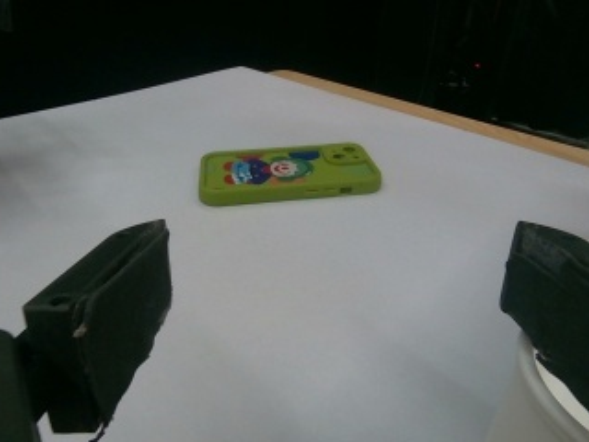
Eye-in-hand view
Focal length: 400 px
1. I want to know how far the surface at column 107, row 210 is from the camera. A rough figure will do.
31 centimetres.
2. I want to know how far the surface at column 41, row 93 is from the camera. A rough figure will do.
96 centimetres.
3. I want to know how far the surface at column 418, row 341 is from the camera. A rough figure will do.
21 centimetres.
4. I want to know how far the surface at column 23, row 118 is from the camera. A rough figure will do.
48 centimetres.
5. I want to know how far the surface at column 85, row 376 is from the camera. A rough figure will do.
6 centimetres.
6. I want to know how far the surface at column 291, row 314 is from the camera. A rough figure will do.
22 centimetres.
